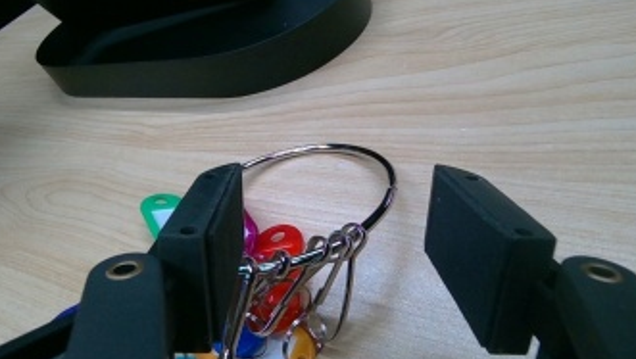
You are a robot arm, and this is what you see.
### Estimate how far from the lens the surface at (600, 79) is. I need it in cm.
about 18.1 centimetres

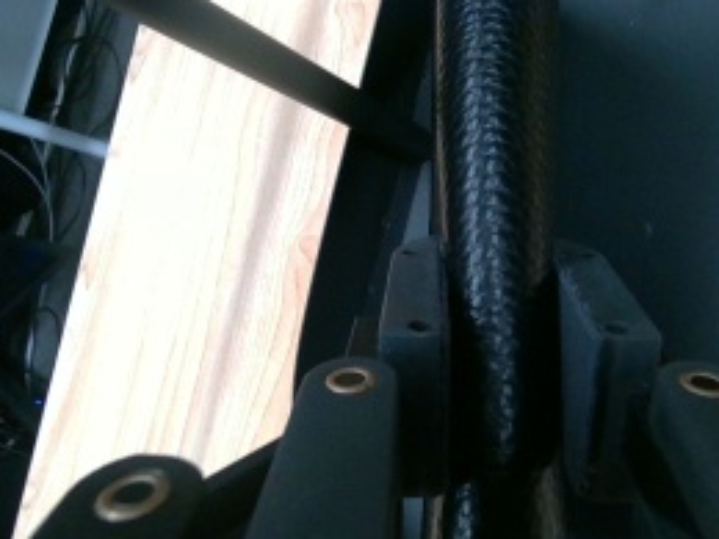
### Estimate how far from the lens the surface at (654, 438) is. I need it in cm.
about 6.8 centimetres

